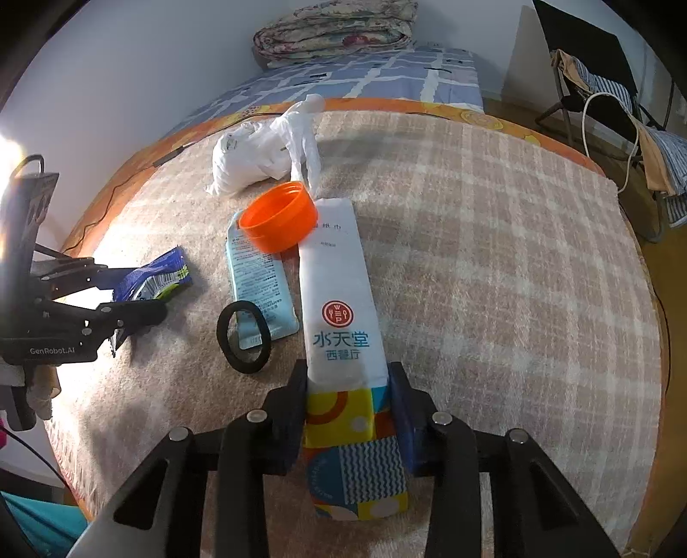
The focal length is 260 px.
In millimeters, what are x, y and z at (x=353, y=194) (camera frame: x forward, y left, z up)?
(189, -7, 79)

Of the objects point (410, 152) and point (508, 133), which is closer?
point (410, 152)

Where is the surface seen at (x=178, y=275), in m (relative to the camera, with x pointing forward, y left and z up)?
(0.170, 0.124, 0.017)

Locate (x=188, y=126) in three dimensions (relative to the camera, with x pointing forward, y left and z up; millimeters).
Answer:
(569, 475, 522)

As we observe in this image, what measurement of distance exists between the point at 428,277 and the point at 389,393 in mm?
73

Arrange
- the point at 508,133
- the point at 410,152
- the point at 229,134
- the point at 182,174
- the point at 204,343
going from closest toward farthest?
1. the point at 204,343
2. the point at 229,134
3. the point at 410,152
4. the point at 508,133
5. the point at 182,174

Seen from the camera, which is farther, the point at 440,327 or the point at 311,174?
the point at 311,174

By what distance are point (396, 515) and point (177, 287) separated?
20.6cm

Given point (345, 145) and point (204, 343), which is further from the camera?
point (345, 145)

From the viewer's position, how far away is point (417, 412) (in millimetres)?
82

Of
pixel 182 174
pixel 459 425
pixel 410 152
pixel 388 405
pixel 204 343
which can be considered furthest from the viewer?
pixel 182 174

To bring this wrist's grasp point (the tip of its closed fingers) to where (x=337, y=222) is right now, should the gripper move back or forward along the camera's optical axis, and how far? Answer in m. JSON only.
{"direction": "forward", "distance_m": 0.024}

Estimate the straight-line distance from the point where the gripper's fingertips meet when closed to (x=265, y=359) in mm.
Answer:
43

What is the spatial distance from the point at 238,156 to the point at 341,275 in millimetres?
145

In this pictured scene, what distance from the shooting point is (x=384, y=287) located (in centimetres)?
14.8

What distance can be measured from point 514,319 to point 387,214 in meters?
0.107

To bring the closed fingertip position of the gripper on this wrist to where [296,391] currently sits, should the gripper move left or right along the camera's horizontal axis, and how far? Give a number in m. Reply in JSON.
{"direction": "left", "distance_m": 0.019}

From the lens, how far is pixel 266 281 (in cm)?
15.2

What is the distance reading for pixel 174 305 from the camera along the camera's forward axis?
6.57 inches

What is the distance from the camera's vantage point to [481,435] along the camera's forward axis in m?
0.072

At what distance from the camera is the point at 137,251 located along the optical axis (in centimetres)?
21.5

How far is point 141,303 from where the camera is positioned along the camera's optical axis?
0.459ft

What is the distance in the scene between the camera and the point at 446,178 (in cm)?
18.6

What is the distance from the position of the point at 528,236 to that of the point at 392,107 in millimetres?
268

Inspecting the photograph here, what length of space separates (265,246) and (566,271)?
0.655 ft

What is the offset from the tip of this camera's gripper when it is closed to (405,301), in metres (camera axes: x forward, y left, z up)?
(0.012, -0.032, 0.035)

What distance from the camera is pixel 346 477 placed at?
0.091 meters
